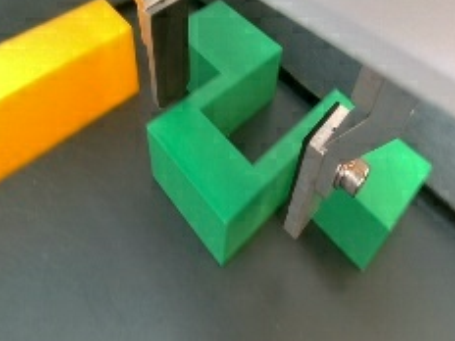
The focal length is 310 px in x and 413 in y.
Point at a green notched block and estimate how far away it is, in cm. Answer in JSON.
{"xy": [224, 198], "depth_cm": 14.0}
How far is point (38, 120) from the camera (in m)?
0.177
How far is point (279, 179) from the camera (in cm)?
15.5
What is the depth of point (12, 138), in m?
0.171
